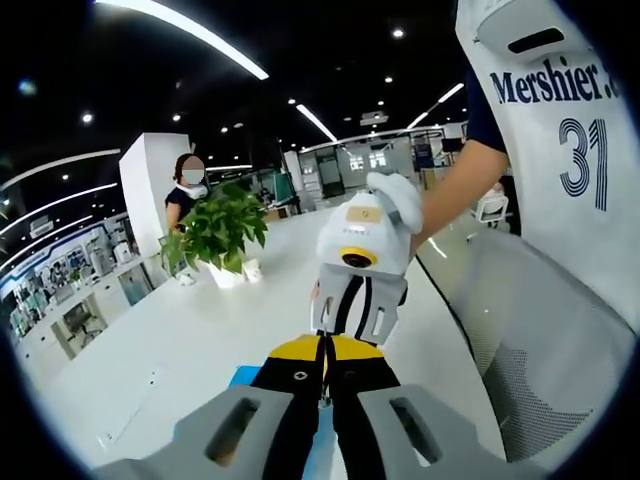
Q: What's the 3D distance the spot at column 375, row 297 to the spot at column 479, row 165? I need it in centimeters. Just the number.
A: 23.1
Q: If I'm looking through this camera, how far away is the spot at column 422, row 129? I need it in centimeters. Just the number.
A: 490.4
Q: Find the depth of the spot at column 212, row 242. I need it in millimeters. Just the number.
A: 570
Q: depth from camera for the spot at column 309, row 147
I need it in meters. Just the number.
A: 5.269
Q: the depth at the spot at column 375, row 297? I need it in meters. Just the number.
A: 0.180
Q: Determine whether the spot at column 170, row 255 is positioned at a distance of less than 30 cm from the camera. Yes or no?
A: No
